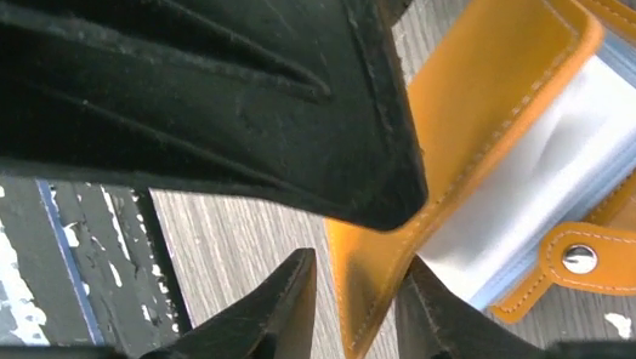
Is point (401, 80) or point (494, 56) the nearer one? Point (401, 80)
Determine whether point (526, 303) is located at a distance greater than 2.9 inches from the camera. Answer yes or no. Yes
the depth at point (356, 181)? About 3.5 inches
